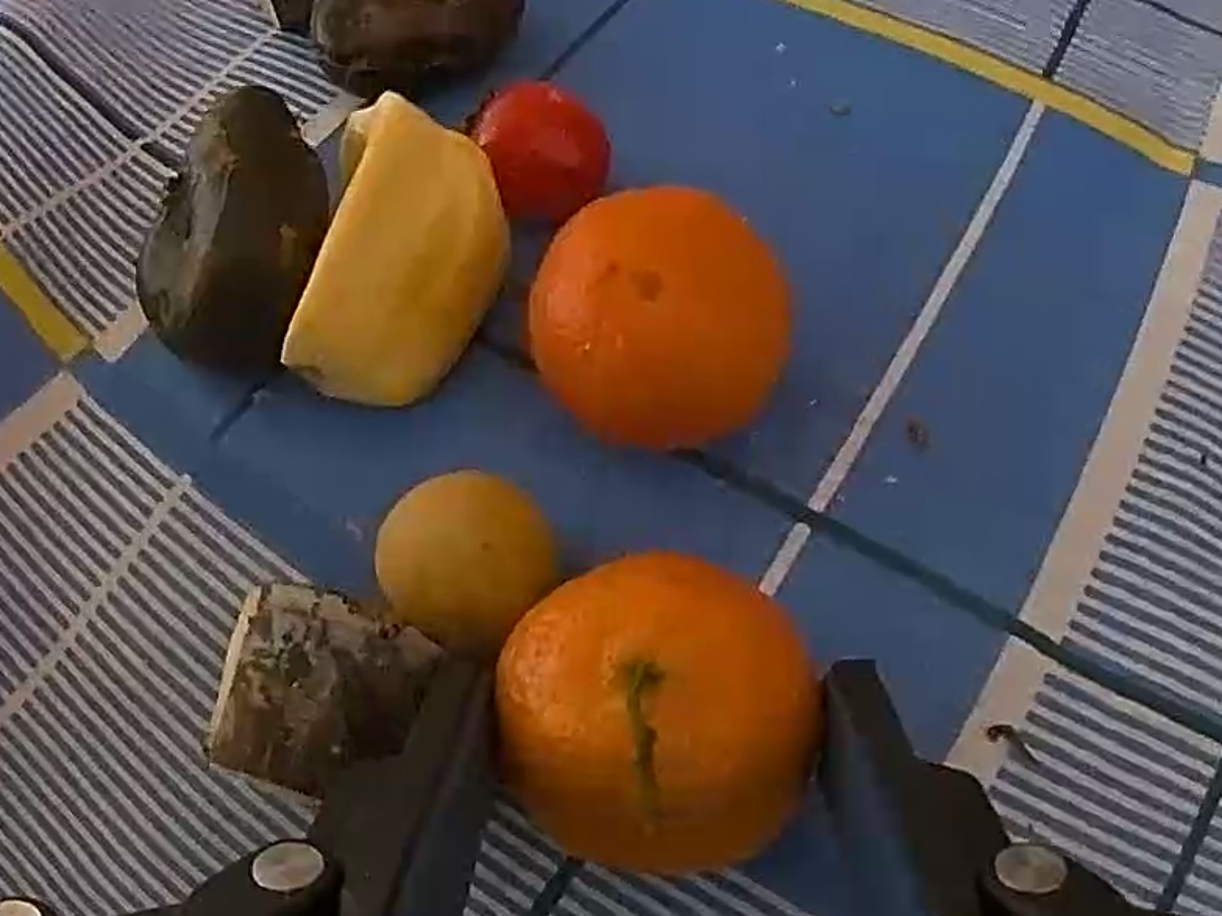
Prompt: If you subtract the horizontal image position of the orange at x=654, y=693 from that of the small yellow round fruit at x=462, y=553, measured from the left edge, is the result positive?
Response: no

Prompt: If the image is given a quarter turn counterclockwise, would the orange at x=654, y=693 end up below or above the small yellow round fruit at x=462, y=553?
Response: above

